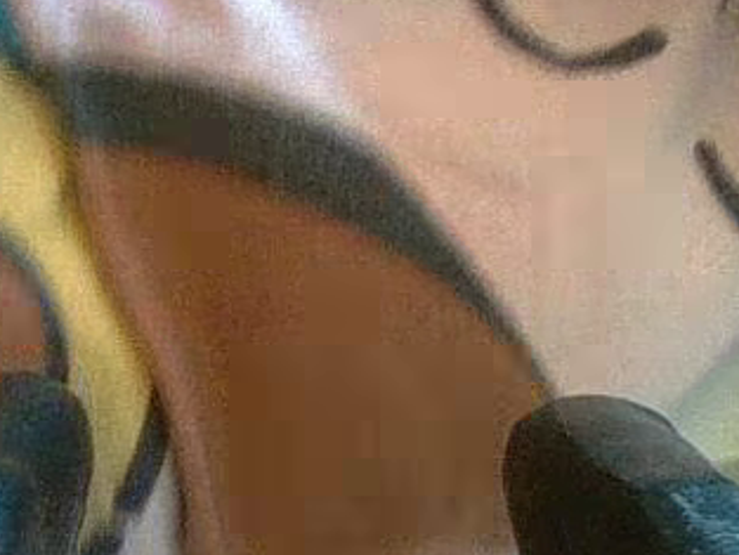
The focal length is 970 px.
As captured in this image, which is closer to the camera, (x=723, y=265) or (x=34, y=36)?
(x=34, y=36)

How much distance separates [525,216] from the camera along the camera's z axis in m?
0.12

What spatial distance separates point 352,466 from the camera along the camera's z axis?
117 mm

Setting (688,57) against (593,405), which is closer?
(593,405)

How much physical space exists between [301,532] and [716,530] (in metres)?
0.06

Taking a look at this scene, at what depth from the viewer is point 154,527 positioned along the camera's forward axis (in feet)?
0.37

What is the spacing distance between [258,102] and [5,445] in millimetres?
48

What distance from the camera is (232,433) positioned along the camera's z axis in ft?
0.37

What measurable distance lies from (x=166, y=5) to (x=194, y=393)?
0.04m

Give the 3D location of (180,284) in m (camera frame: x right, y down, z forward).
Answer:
(-0.023, 0.001, 0.111)

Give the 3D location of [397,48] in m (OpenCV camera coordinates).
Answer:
(0.003, -0.027, 0.120)

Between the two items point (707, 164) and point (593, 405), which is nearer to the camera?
point (593, 405)

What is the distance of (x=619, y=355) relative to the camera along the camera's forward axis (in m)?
0.13

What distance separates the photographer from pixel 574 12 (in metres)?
0.13

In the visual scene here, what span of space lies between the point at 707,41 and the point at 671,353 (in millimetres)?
40

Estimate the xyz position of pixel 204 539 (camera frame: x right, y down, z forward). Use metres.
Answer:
(-0.021, 0.033, 0.115)

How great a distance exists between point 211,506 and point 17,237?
40 mm

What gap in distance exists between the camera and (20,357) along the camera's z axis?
0.10 meters

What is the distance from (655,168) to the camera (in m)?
0.13

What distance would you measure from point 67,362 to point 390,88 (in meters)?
0.05

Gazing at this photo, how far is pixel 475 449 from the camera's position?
117mm
